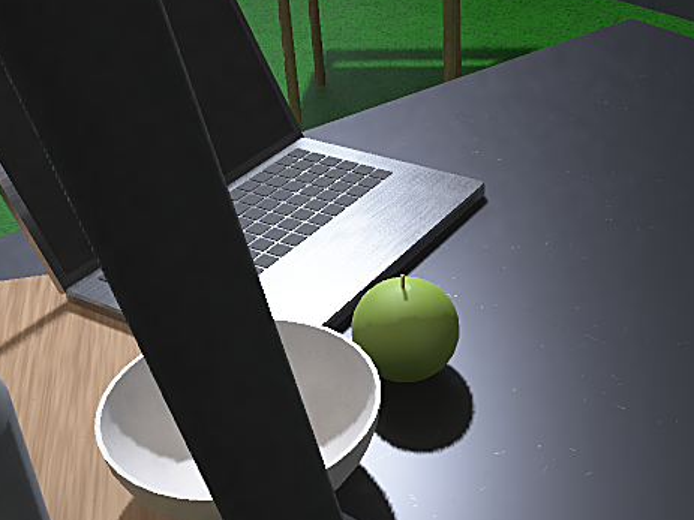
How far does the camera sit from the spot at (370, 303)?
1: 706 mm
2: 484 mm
1
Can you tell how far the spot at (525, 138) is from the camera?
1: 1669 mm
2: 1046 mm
2
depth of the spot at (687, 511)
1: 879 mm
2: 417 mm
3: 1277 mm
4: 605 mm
4
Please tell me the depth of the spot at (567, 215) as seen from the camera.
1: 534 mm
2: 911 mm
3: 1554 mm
2
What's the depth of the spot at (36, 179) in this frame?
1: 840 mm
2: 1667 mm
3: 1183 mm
1
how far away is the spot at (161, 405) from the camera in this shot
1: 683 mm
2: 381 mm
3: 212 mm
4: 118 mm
1
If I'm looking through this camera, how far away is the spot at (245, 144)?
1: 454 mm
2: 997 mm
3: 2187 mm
2
